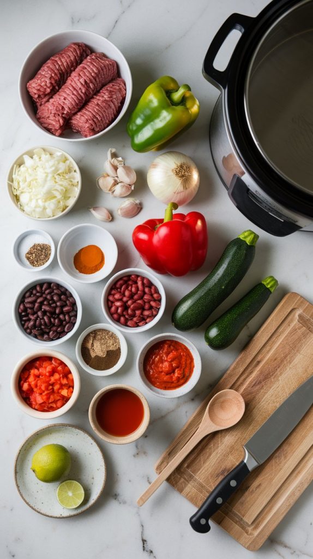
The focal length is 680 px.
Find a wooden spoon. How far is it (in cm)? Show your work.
Pixel: (210, 423)
Endpoints: (137, 503), (239, 394)
Size in the image = √((239 − 137)² + (503 − 394)²) = 149 px
True size ≈ 22.5 cm
Depth = focal length × true size ÷ size in the image = 680 × 22.5 ÷ 149 = 102.7 cm
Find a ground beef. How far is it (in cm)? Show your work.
Pixel: (76, 91)
Endpoints: (43, 126), (109, 58)
Size in the image = √((109 − 43)² + (126 − 58)²) = 95 px
True size ≈ 14.1 cm
Depth = focal length × true size ÷ size in the image = 680 × 14.1 ÷ 95 = 100.9 cm
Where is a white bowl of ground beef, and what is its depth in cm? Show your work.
Pixel: (56, 47)
Endpoints: (19, 92), (126, 61)
Size in the image = √((126 − 19)² + (92 − 61)²) = 111 px
True size ≈ 16.9 cm
Depth = focal length × true size ÷ size in the image = 680 × 16.9 ÷ 111 = 103.5 cm
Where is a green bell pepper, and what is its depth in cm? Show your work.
Pixel: (162, 114)
Endpoints: (132, 147), (187, 85)
Size in the image = √((187 − 132)² + (147 − 85)²) = 83 px
True size ≈ 12.3 cm
Depth = focal length × true size ÷ size in the image = 680 × 12.3 ÷ 83 = 100.8 cm
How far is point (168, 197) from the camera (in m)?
1.05
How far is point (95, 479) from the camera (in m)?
1.05
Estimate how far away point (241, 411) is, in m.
1.04
